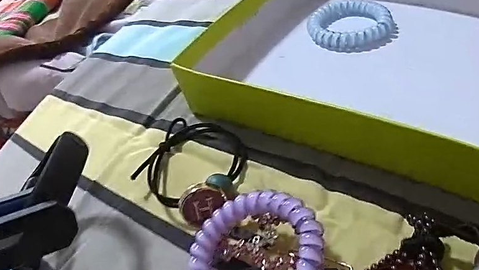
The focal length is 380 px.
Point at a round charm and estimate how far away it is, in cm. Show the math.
Pixel: (203, 198)
Endpoints: (183, 217), (216, 186)
Size in pixels = sqrt((216 - 183)^2 + (217 - 186)^2) = 45 px
Real size ≈ 1.9 cm
Depth = focal length * real size / size in pixels = 380 * 1.9 / 45 = 16.0 cm
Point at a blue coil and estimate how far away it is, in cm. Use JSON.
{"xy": [365, 38], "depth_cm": 20.4}
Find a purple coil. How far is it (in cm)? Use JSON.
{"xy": [251, 203], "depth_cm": 13.9}
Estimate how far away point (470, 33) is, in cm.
20.0
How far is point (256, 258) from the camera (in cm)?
13.6
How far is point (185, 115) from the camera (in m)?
0.21
